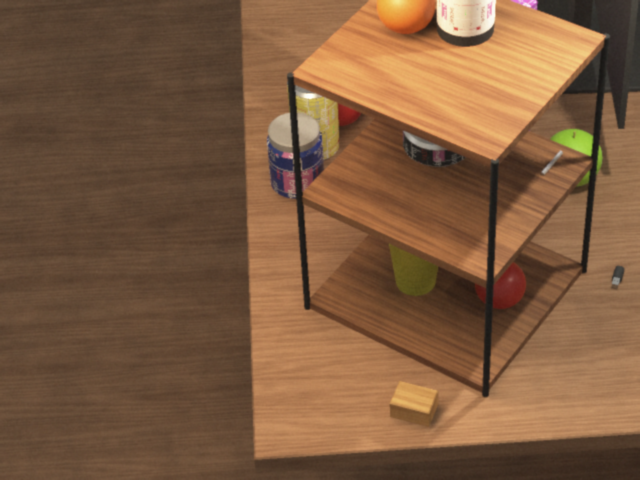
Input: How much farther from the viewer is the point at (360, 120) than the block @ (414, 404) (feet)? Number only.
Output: 1.3
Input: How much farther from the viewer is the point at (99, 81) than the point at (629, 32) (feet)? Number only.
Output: 4.5
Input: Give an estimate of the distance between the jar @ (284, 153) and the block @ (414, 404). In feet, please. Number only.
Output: 1.4
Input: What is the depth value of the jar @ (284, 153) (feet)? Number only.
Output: 7.4
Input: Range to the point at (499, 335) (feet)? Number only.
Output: 6.9
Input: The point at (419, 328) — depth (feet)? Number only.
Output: 7.0
